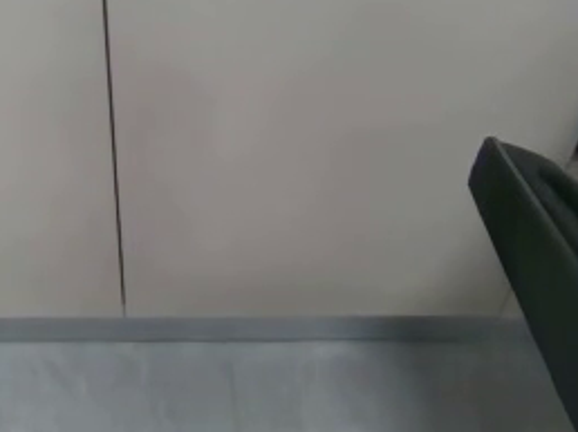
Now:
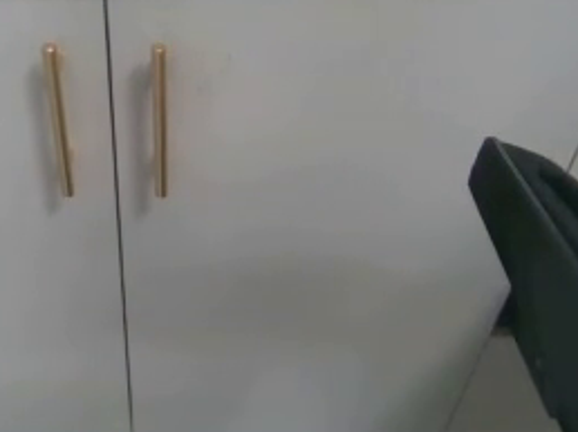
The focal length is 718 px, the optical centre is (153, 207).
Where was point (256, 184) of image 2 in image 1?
out of view
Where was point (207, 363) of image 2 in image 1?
[214, 205]
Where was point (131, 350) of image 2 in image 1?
[119, 183]
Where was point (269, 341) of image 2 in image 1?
[293, 171]
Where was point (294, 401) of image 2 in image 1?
[321, 266]
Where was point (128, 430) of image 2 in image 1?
[117, 308]
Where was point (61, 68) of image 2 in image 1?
out of view
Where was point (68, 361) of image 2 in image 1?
[41, 201]
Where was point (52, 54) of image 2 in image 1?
out of view
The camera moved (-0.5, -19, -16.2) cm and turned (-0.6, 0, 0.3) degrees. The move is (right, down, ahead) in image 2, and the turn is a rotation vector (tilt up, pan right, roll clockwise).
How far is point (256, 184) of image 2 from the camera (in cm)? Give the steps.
Same point in image 1: out of view, so can't triangulate
Estimated depth: about 64.7 cm
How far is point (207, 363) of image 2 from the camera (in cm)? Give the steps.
Same point in image 1: (214, 205)
Lens distortion: small
With the camera's turn undone = (214, 205) rotated by (0.6, 0, -0.3) degrees = (214, 197)
Disparity in y = 197 - 363 = -166 px
Pixels from centre = 197 - 207 = -10 px
Depth = (focal length * move down - pixels from centre * move ahead) / disparity = (718 * (-19) - (-10) * (-16.2)) / (-166) = (-13642 - 162) / (-166) = -13804 / (-166) = 83.2 cm
